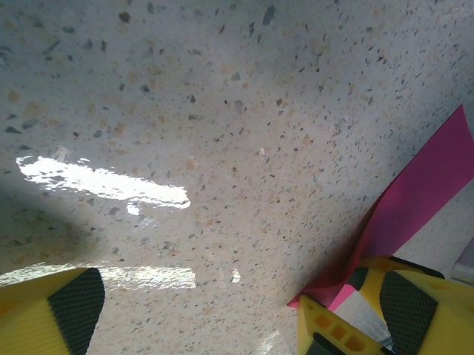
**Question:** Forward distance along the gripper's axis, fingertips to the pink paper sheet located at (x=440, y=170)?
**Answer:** 13.8 centimetres

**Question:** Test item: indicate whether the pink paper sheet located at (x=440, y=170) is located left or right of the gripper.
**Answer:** right

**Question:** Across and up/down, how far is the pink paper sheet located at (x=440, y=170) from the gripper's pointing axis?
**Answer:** right: 15.7 centimetres and down: 2.5 centimetres

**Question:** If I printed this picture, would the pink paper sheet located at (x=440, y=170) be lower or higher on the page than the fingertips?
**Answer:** higher

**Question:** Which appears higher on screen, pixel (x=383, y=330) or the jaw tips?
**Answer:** the jaw tips

